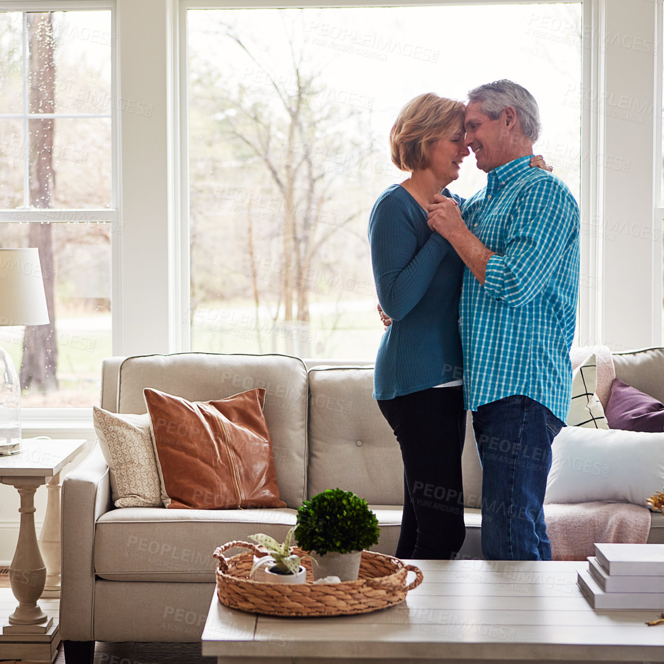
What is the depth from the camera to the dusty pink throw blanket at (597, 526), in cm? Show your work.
Edge pixels: (546, 532), (650, 526)
Actual span across the view ≈ 31.0 cm
Span in the image = √((650 - 546)² + (532 - 526)²) = 104 px
Focal length ≈ 820 px
Distance = focal length · actual span / span in the image = 820 · 31.0 / 104 = 244.4 cm
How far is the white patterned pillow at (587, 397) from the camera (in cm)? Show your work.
Edge pixels: (591, 354), (605, 429)
Actual span across the view ≈ 26.1 cm
Span in the image = √((605 - 591)² + (429 - 354)²) = 76 px
Distance = focal length · actual span / span in the image = 820 · 26.1 / 76 = 281.6 cm
